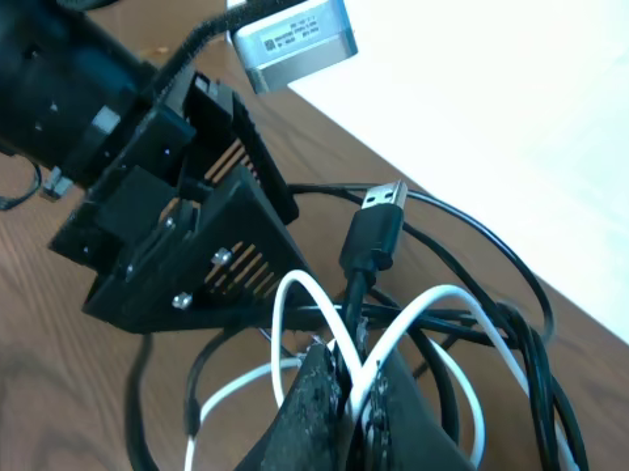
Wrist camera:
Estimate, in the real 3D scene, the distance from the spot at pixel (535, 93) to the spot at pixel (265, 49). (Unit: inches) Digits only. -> 17.5
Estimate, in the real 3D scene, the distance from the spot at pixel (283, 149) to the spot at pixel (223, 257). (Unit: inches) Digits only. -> 22.5
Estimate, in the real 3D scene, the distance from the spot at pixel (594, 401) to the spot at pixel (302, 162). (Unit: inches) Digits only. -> 20.1
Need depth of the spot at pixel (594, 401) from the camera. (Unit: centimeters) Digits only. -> 46.9
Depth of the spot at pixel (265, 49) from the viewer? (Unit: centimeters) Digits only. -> 15.6
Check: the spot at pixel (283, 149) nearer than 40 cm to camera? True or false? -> false
